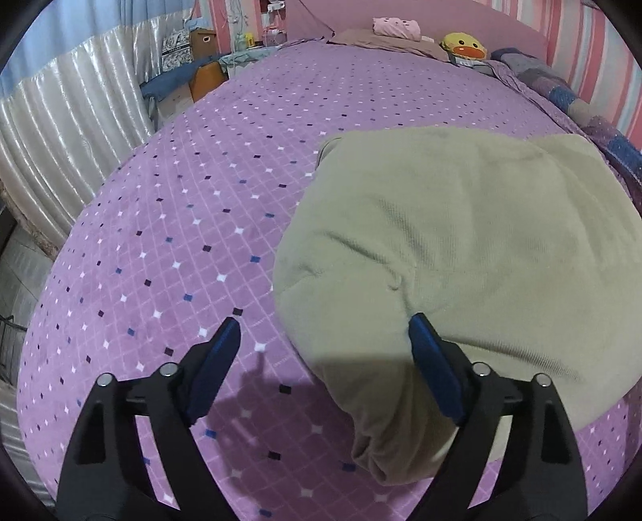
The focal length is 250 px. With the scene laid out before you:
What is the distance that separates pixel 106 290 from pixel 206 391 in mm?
236

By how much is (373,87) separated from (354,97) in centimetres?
10.6

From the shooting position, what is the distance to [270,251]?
22.3 centimetres

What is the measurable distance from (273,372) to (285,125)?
0.364m

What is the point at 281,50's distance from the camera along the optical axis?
0.931m

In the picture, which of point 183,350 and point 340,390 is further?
point 183,350

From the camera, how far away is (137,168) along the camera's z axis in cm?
33.6

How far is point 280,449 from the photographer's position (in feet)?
0.427

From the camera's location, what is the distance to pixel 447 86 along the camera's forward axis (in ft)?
1.806

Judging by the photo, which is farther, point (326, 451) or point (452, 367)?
point (326, 451)

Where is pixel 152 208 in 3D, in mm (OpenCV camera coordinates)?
(-215, -63, 267)

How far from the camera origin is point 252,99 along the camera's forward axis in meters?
0.464

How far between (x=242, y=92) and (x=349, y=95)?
0.273 m

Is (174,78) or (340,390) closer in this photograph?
(340,390)

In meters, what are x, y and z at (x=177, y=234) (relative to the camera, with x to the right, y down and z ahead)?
(-0.153, -0.025, 0.239)

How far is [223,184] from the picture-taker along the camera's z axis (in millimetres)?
282

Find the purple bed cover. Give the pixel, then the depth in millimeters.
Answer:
[161,241], 235 millimeters

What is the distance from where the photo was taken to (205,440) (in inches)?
5.10

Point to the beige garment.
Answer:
(462,249)
